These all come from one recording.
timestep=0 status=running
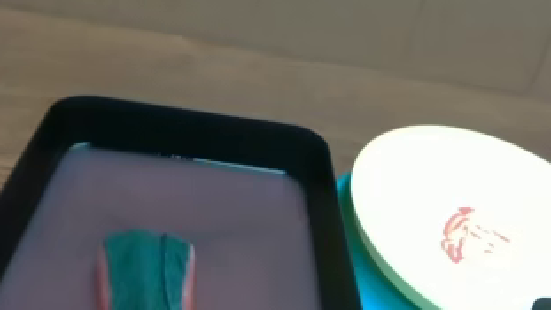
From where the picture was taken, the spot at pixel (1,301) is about 0.279 meters away.
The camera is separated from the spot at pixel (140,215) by 0.350 meters.
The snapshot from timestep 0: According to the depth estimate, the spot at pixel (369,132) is 0.504 meters from the camera.
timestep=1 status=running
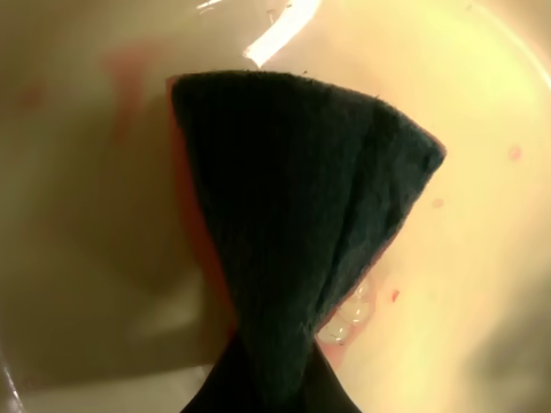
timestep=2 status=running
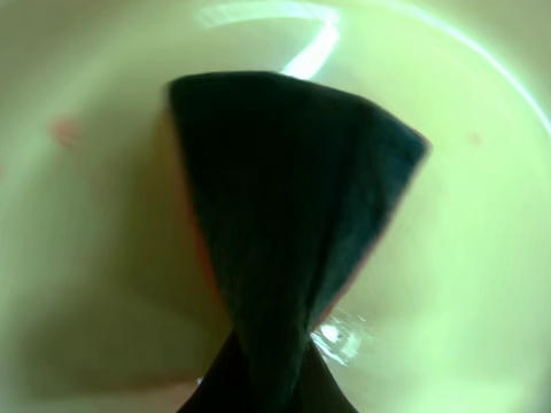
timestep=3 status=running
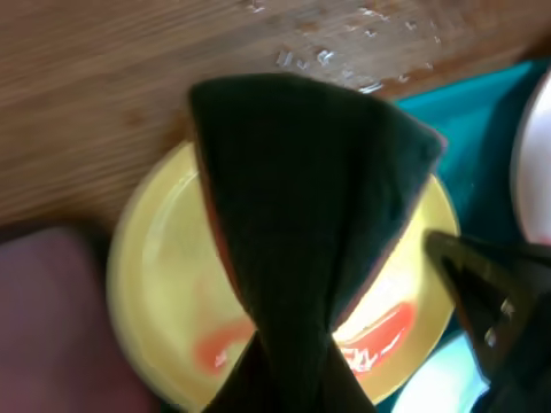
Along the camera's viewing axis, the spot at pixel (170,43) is 0.210 meters out.
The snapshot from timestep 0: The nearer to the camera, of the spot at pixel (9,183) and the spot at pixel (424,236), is the spot at pixel (9,183).
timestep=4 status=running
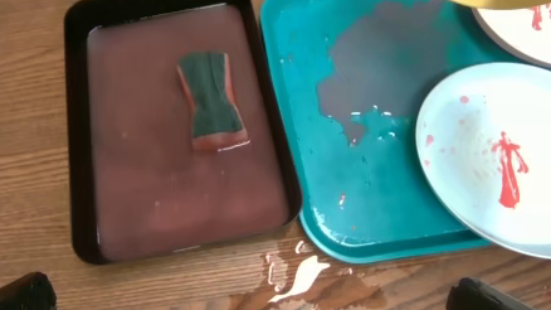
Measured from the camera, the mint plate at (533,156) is 0.376 meters away.
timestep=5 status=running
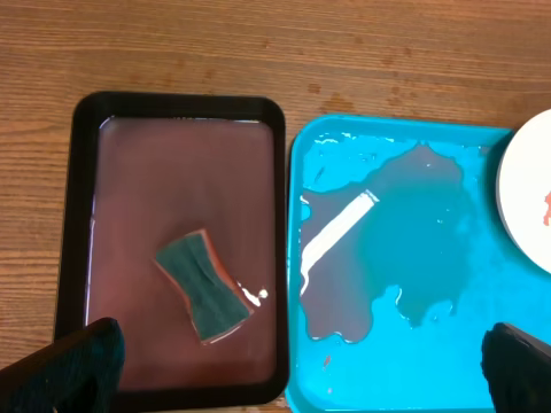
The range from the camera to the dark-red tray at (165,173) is 0.368 meters.
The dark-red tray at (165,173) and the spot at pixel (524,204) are 0.372 meters apart.
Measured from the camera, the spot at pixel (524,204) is 0.377 meters away.
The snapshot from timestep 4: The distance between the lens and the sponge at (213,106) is 0.370 meters.
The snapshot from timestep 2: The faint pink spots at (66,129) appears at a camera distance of 0.090 meters.
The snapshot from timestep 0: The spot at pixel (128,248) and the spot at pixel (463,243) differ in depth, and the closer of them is the spot at pixel (128,248).
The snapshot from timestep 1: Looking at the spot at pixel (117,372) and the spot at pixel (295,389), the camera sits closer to the spot at pixel (295,389).
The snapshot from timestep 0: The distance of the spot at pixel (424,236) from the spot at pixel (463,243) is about 0.026 meters.
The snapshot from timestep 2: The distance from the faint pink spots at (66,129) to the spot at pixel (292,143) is 0.056 meters.
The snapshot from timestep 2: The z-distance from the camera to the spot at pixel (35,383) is 0.093 meters.
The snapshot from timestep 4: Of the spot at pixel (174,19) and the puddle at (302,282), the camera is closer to the puddle at (302,282).
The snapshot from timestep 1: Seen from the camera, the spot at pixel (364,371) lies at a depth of 0.104 meters.
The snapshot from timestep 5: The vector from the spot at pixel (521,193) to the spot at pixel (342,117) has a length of 0.209 meters.
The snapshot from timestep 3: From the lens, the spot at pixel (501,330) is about 0.162 meters away.
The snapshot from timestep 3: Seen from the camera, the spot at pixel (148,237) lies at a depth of 0.197 meters.
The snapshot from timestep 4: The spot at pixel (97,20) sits 0.420 meters from the camera.
